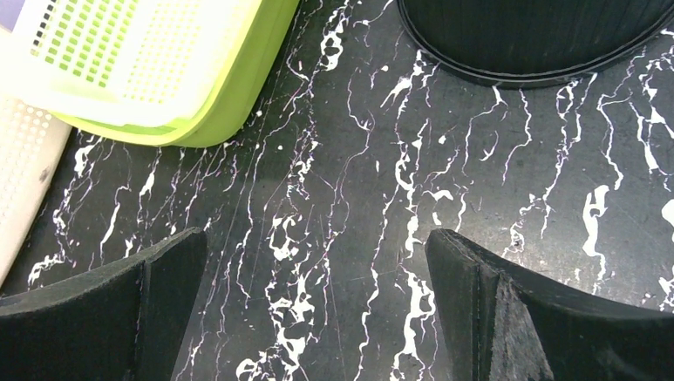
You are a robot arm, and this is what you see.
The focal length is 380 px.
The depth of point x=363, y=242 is 32.6 cm.
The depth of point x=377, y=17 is 37.1 cm.
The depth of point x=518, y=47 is 27.2 cm.
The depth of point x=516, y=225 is 28.7 cm.
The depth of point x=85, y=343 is 7.5 cm.
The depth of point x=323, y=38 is 38.7 cm.
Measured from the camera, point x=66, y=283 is 8.4 cm away.
